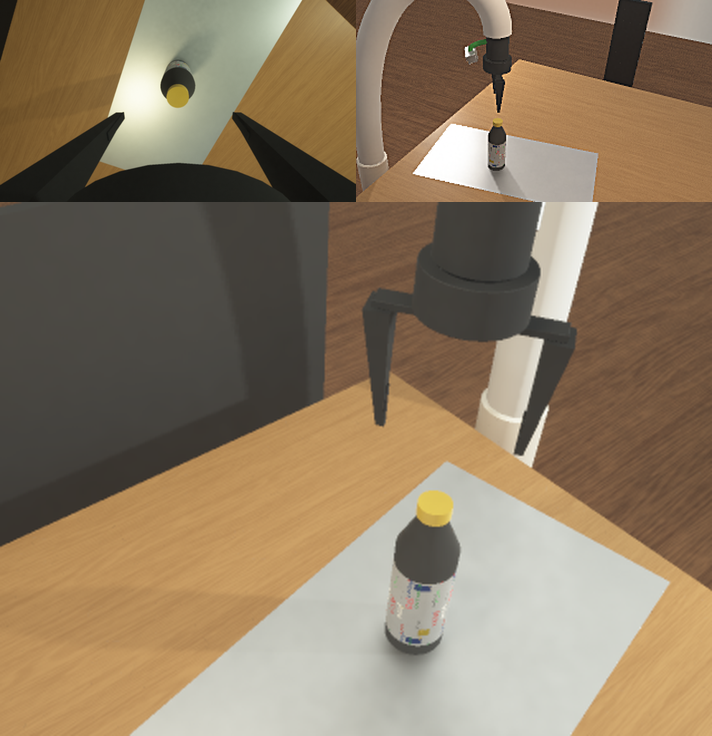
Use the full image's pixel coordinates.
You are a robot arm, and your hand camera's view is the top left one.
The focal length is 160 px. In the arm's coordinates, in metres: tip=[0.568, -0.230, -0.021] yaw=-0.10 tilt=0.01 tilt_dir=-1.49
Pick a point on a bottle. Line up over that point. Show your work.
Bottle: pixel (177, 79)
Going straight down, the gripper lands at: (178, 93)
Offset right in the image ≈ 0.000 m
Offset up in the image ≈ 0.013 m
Image right, in the arm's axes = (cos(yaw), sin(yaw)) = (cos(-0.10), sin(-0.10)) = (0.995, -0.100)
Image up, in the arm's axes = (-sin(yaw), cos(yaw)) = (0.100, 0.995)
Move = offset right * image right + offset up * image up = 0.000 * (0.995, -0.100) + 0.013 * (0.100, 0.995) = (0.001, 0.013) m
Target = tip + move = (0.568, -0.230) + (0.001, 0.013) = (0.569, -0.217) m
Length of the move = sqrt(0.001^2 + 0.013^2) = 0.013 m
Lined up before moving (within 0.02 m)? 0.013 < 0.02, so yes
